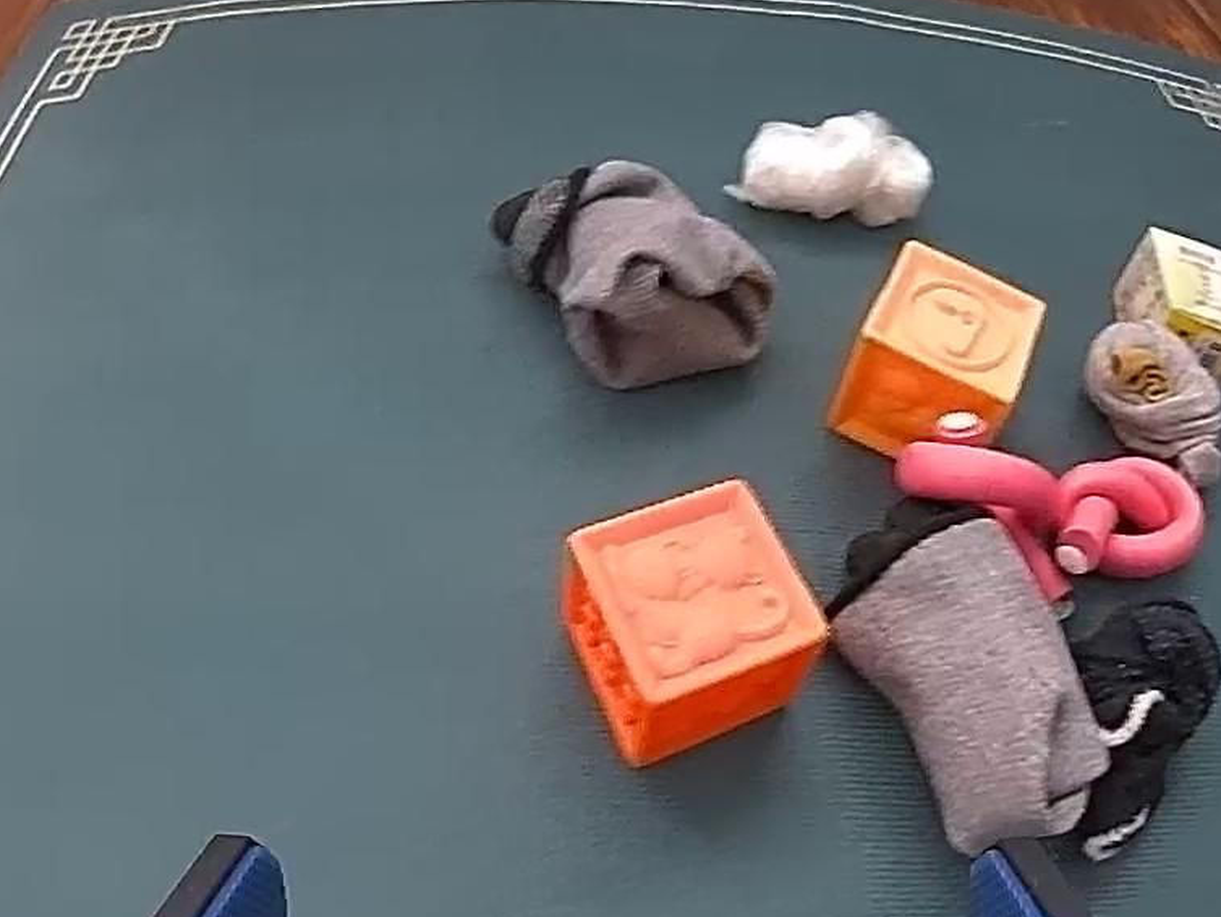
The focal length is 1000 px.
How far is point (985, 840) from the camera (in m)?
0.253
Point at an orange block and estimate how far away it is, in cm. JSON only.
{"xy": [690, 616], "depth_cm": 25.7}
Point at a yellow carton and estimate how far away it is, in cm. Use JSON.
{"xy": [1191, 287], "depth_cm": 34.6}
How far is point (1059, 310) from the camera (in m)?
0.392
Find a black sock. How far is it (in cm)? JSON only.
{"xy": [1150, 690], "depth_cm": 26.7}
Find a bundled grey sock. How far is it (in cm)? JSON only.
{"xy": [642, 269], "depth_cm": 30.6}
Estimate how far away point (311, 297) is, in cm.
36.6
